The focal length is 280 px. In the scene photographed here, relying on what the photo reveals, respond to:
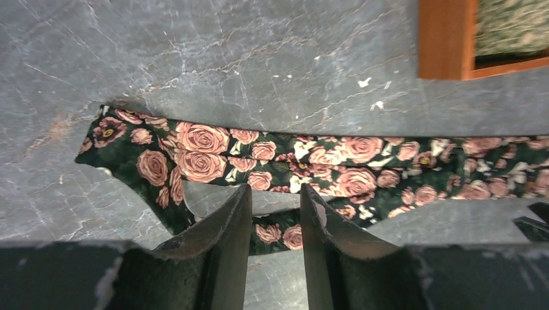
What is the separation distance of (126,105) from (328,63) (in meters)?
0.154

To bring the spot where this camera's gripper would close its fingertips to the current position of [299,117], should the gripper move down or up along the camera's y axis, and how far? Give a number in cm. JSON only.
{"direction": "up", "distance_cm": 5.0}

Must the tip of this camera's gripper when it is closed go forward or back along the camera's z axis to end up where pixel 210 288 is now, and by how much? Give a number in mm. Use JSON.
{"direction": "back", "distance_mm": 92}

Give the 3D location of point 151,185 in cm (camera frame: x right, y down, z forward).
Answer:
(-7.8, 1.8, 17.0)

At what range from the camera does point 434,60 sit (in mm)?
221

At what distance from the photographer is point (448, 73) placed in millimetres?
210

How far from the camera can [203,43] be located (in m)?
0.197

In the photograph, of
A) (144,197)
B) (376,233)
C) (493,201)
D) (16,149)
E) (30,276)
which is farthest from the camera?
(493,201)

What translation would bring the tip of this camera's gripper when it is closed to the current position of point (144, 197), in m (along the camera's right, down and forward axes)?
(-0.078, 0.006, 0.016)

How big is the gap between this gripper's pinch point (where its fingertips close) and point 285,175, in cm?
8.5

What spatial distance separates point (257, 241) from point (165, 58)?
15.6 cm

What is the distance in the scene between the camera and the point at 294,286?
277 mm

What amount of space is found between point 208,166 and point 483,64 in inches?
8.69

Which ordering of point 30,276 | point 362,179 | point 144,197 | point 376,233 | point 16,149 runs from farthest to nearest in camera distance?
point 376,233 > point 362,179 > point 16,149 > point 144,197 > point 30,276

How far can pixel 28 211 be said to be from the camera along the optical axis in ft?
0.662

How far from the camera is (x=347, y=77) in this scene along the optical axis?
22.9 centimetres

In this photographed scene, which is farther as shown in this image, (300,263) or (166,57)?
(300,263)

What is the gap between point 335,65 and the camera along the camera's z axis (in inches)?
8.80

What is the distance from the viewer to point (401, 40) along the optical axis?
0.755 feet

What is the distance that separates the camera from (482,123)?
0.274 meters

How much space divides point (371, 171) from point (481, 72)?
11.1 cm

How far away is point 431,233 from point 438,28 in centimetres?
20.6

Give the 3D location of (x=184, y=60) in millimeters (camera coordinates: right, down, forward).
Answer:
(-67, -68, 197)

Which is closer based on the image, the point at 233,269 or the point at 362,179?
the point at 233,269

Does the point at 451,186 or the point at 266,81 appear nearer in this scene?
the point at 266,81

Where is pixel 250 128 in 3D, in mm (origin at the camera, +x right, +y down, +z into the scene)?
(-23, -21, 223)

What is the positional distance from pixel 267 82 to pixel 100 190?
150 mm
